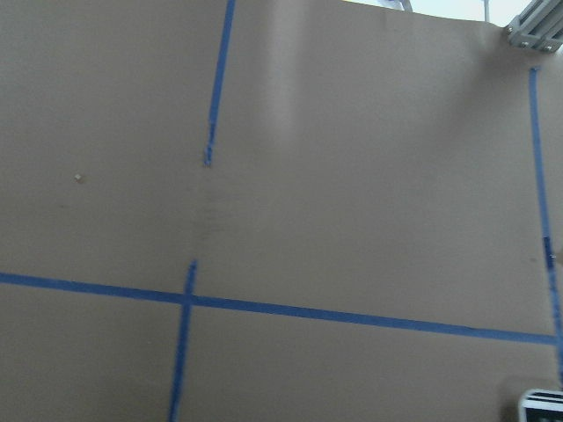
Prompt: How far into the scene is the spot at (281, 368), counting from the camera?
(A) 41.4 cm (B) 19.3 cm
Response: A

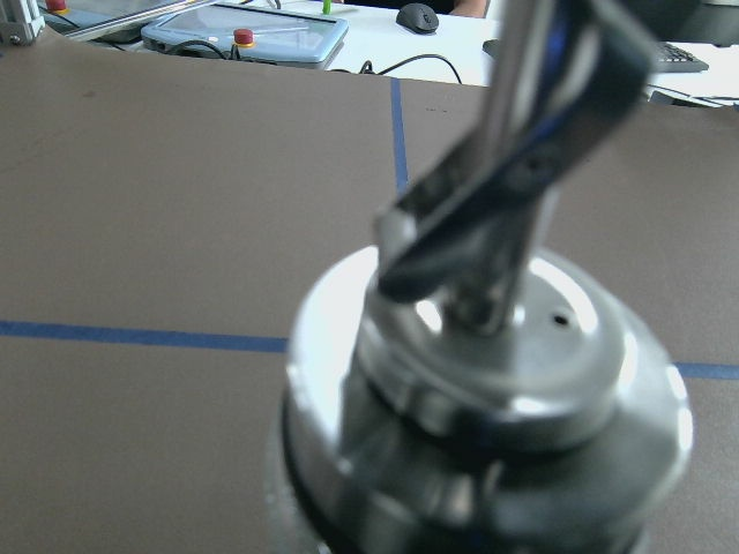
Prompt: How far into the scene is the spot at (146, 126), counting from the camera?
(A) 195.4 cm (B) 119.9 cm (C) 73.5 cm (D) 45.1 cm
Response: D

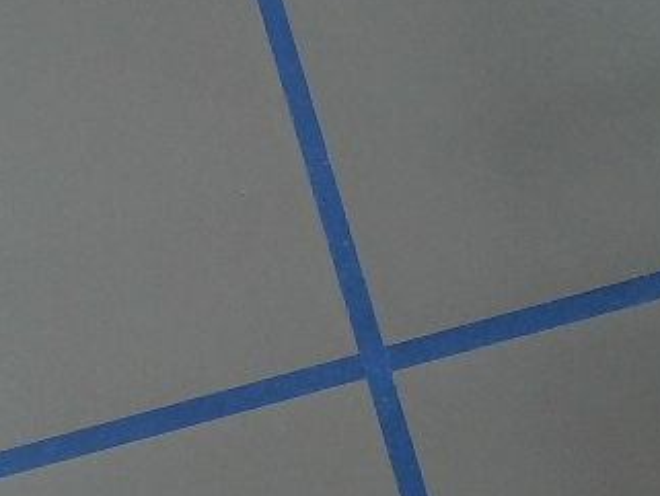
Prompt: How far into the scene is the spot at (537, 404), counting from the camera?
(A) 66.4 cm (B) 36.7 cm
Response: B

